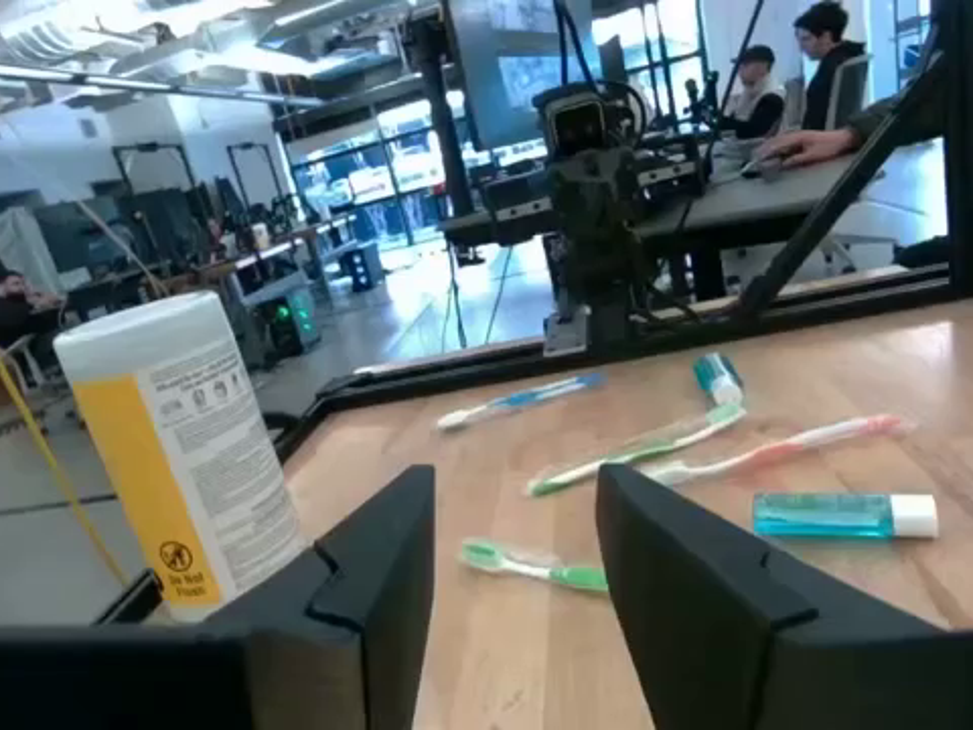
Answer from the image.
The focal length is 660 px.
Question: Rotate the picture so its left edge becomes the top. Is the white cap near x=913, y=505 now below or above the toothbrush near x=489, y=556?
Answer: Below

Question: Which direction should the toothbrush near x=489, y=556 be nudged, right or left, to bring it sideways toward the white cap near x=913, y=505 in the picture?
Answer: Right

